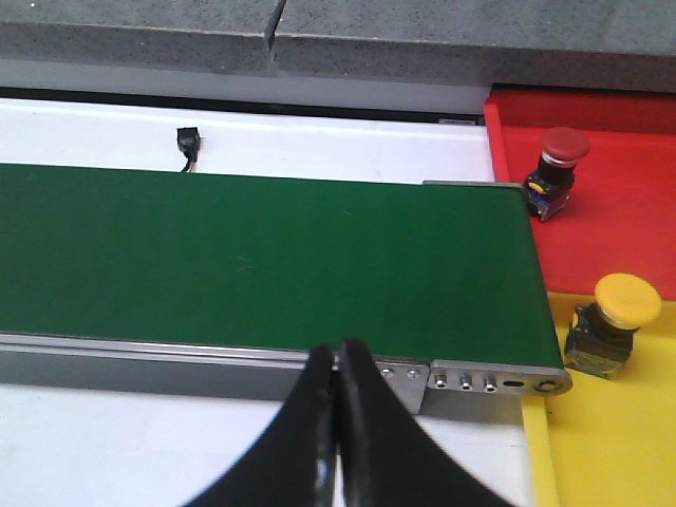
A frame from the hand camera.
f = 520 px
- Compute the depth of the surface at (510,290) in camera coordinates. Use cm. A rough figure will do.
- That's 33 centimetres.
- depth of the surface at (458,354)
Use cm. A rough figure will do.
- I'd say 31 centimetres.
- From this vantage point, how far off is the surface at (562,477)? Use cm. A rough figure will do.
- The depth is 32 centimetres.
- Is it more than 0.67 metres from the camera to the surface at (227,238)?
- no
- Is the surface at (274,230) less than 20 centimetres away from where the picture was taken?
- no
